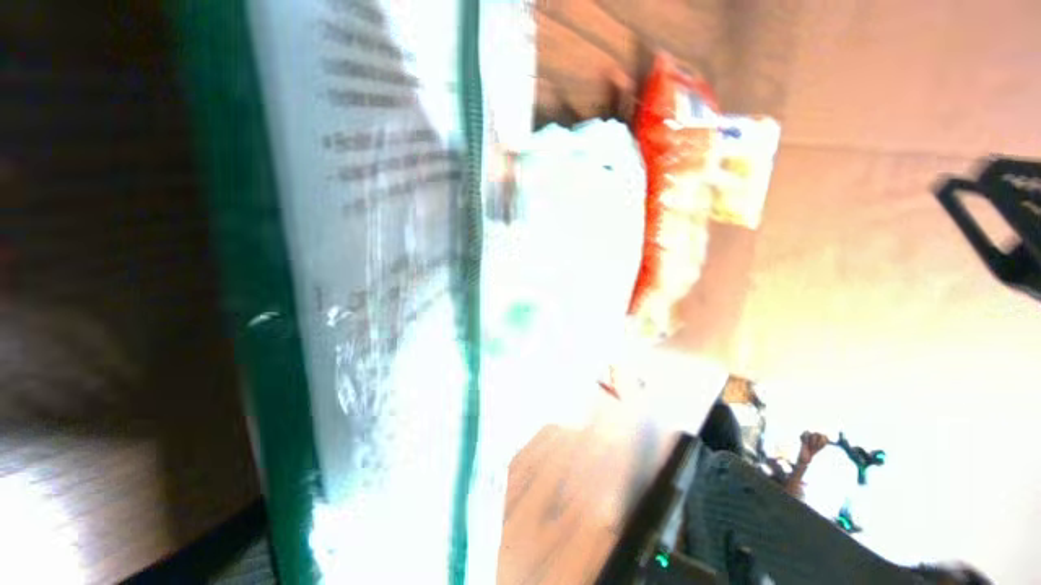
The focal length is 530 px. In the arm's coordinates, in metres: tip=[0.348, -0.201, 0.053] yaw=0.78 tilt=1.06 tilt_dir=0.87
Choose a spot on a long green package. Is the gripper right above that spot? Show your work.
Long green package: pixel (342, 108)
Going straight down, the gripper lands at: (328, 403)
Gap right in the image ≈ 0.019 m
Gap up in the image ≈ 0.062 m
Image right, in the arm's axes = (cos(yaw), sin(yaw)) = (cos(0.78), sin(0.78)) = (0.711, 0.703)
Image up, in the arm's axes = (-sin(yaw), cos(yaw)) = (-0.703, 0.711)
Move = gap right * image right + gap up * image up = 0.019 * (0.711, 0.703) + 0.062 * (-0.703, 0.711) = (-0.030, 0.057) m
Target = tip + move = (0.348, -0.201) + (-0.030, 0.057) = (0.318, -0.144) m
Distance to move = sqrt((-0.030)^2 + 0.057^2) = 0.064 m
Lined up (within 0.02 m)? 0.064 >= 0.02, so no
